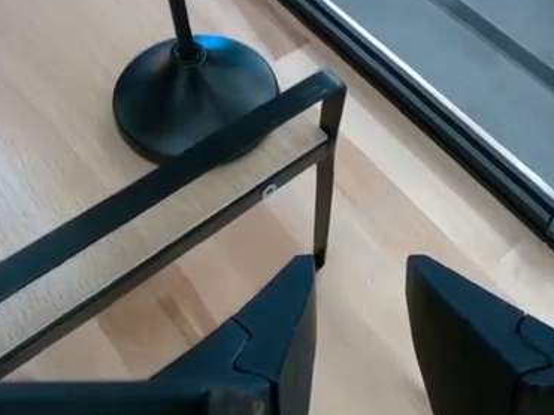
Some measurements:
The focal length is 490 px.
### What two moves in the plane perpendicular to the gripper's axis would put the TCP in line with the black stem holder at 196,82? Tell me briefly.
Go 6.1 centimetres to the left and 3.2 centimetres up.

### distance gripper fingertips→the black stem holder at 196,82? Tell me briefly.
Looks like 11.8 centimetres.

